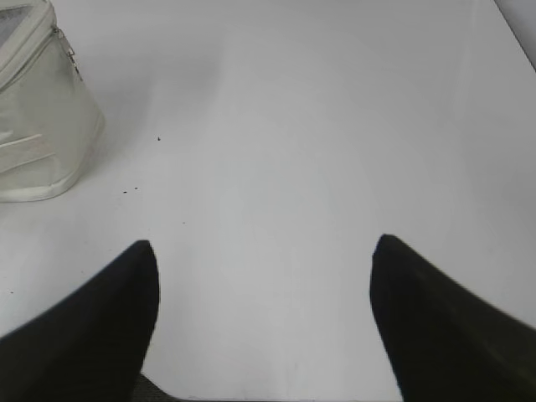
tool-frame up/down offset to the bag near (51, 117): 3.0 centimeters down
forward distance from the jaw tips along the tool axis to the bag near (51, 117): 28.7 centimeters
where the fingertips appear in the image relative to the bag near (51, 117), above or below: below
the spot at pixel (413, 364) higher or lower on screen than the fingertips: lower
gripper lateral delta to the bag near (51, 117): 19.6 centimeters left
